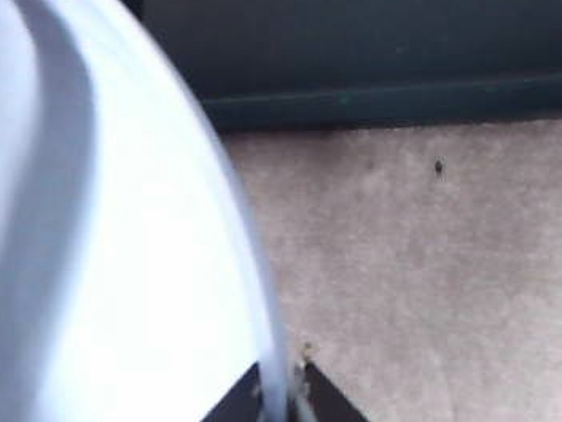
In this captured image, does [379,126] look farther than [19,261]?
Yes

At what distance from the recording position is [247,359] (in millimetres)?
134

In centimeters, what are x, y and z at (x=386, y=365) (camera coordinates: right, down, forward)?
(3.5, 5.1, 23.6)

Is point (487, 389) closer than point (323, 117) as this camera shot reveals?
Yes

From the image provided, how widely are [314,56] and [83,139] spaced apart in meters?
0.115

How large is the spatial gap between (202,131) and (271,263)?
14.1 centimetres

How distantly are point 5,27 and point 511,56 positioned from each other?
0.469 ft

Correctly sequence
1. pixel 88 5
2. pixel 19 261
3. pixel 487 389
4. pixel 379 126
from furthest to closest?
1. pixel 379 126
2. pixel 487 389
3. pixel 19 261
4. pixel 88 5

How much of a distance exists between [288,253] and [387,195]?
43 millimetres

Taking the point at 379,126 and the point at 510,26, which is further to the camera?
the point at 379,126

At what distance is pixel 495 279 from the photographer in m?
0.220

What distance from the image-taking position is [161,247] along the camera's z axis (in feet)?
0.491

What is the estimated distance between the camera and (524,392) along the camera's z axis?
8.42 inches

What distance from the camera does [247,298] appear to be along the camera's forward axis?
0.401ft

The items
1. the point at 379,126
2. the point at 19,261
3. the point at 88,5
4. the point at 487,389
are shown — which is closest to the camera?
the point at 88,5

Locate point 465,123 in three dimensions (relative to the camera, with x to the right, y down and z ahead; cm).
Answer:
(5.8, -2.8, 22.8)

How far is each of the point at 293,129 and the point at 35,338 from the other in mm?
120

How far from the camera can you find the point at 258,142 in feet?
0.874

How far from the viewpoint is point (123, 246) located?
15.7 cm

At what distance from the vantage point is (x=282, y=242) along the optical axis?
10.18 inches

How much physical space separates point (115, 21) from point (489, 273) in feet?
0.461

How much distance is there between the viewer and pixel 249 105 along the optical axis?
0.262 m

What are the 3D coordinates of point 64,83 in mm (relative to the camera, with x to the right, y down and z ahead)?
(-47, -27, 157)
